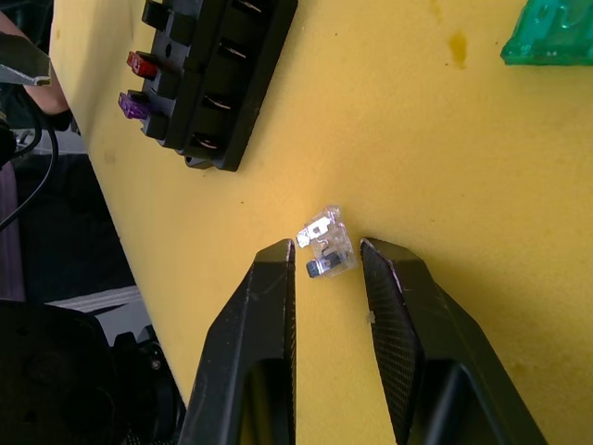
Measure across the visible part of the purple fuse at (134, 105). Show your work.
True size ≈ 1.1 cm
Edges: (120, 104), (153, 107)
Size in the image = √((153 - 120)² + (107 - 104)²) = 33 px
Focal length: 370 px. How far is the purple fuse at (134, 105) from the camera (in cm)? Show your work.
Distance from the camera = focal length × true size / size in the image = 370 × 1.1 / 33 = 12.3 cm
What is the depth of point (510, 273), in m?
0.073
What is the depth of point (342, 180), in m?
0.104
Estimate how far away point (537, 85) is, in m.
0.070
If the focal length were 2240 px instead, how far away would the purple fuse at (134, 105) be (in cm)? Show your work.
Distance from the camera = focal length × true size / size in the image = 2240 × 1.1 / 33 = 74.7 cm
